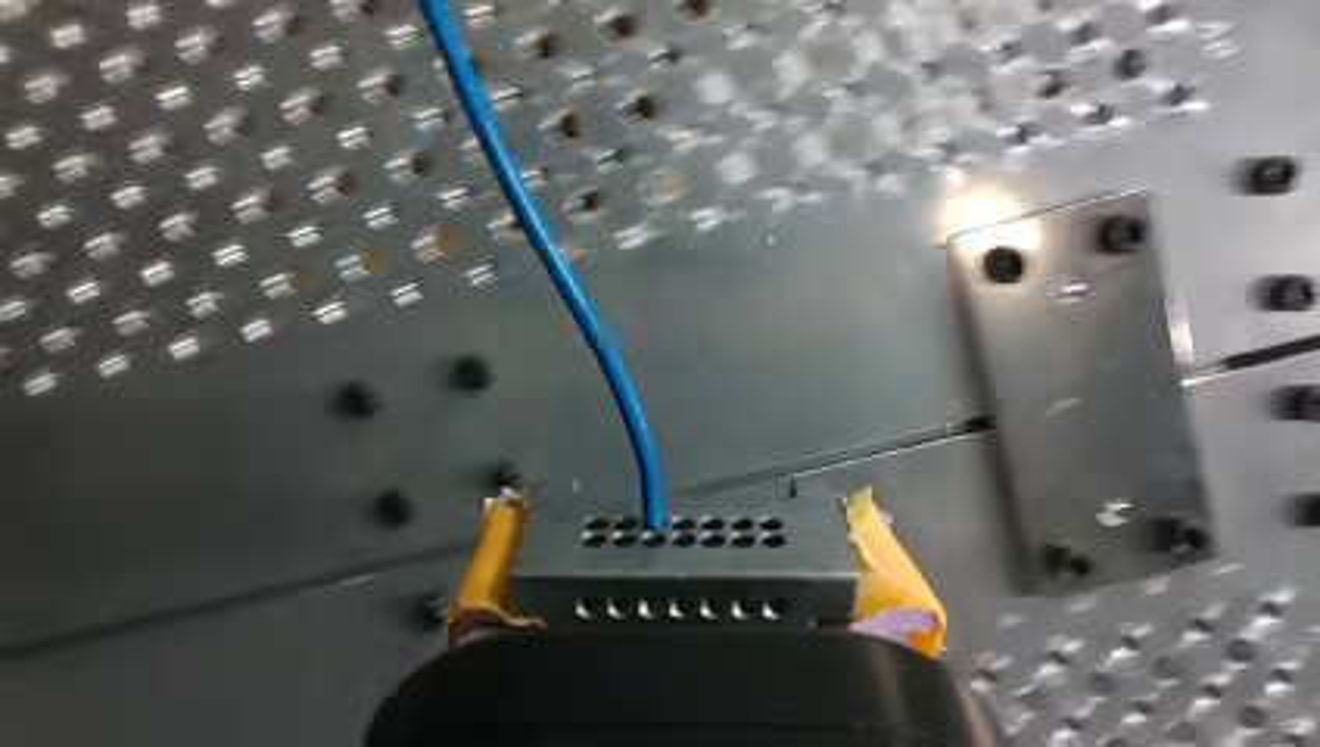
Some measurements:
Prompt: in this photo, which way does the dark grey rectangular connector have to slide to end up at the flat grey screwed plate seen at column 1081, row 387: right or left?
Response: right

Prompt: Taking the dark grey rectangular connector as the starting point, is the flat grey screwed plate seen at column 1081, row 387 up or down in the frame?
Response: up

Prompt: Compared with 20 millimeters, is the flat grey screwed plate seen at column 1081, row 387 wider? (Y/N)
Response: Y

